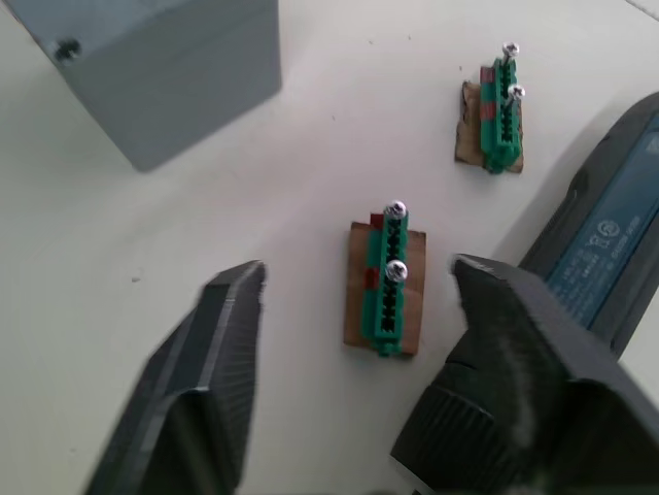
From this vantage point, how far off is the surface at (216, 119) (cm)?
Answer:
15.8
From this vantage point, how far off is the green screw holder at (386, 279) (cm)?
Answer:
12.8
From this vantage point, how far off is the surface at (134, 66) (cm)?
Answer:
11.4
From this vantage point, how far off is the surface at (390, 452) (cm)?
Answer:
12.3
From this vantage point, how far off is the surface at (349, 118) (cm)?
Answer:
16.7
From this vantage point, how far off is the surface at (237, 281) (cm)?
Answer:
8.3
